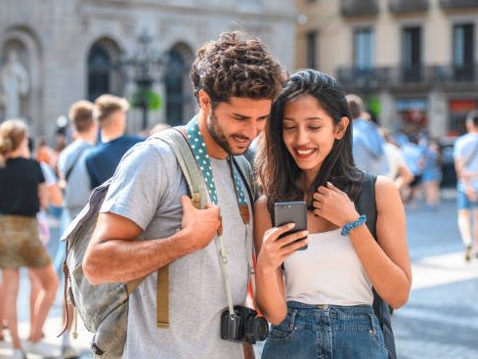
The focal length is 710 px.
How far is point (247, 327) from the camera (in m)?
2.36
